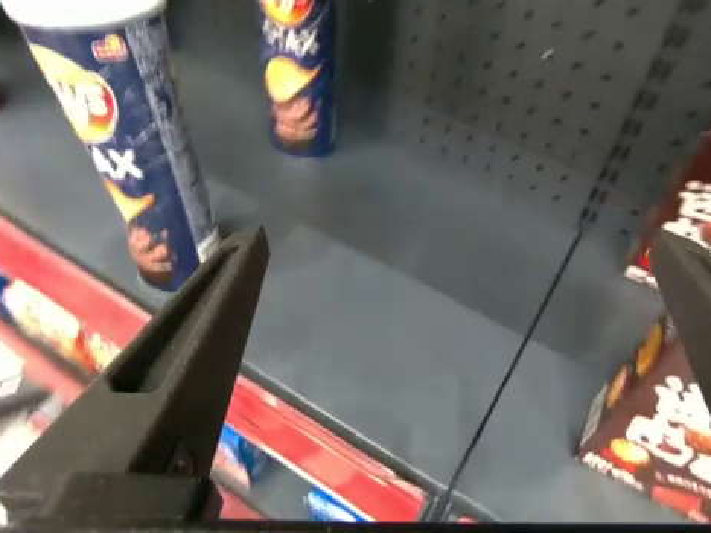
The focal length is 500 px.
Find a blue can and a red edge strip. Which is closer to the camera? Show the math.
Blue can: pixel (305, 44), depth ≈ 41.3 cm
Red edge strip: pixel (265, 419), depth ≈ 33.0 cm
Depths: 33.0 < 41.3
Closer: red edge strip
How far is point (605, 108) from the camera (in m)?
0.420
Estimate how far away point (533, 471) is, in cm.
30.9
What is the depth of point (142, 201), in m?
0.305
